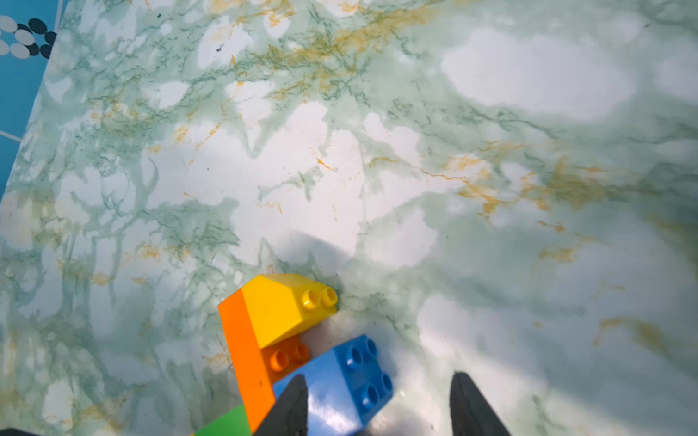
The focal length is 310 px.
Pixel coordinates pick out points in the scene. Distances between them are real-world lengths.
(1) Report the point-to-point distance between pixel (95,37) and pixel (184,399). Tell me briefly.
Solution: About 14.7 in apart.
(2) Report the point-to-point distance between pixel (687,73) and pixel (437,432). Tell me briefly.
Solution: About 6.6 in apart.
(3) Report the point-to-point distance between pixel (75,79) and pixel (580,12). Tell me briefly.
Solution: About 18.7 in apart.
(4) Which sits further from the lens, pixel (445,161) or pixel (95,37)? Answer in a sentence.
Solution: Pixel (95,37) is more distant.
(5) Looking at this photo, what's the depth of pixel (437,432)? Tell me briefly.
Solution: 5.3 in or so.
(6) In terms of depth, which comes first from the camera: pixel (184,399) or pixel (75,79)? Tell me briefly.
Solution: Pixel (184,399), it seems.
(7) Depth estimate for pixel (687,73), please. Answer in a sentence.
Solution: It's 4.3 in away.
